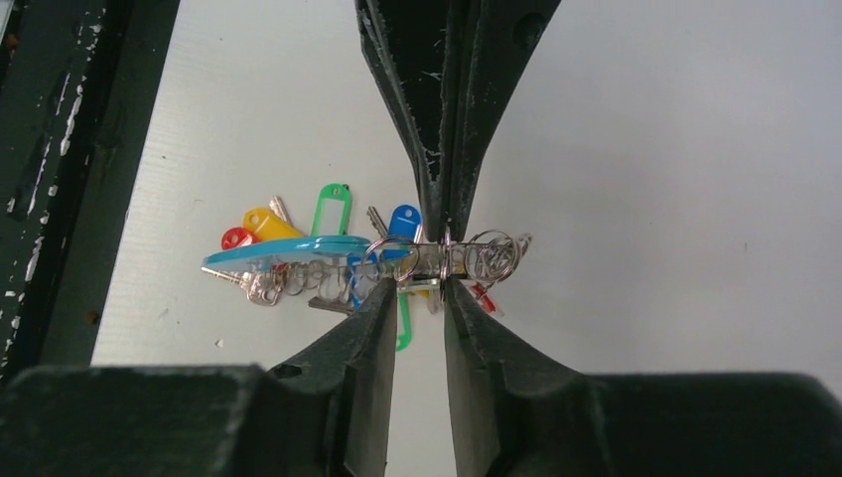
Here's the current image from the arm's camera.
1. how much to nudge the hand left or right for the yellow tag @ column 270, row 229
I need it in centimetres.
left 10 centimetres
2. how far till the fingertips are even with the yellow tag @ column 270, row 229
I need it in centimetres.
11 centimetres
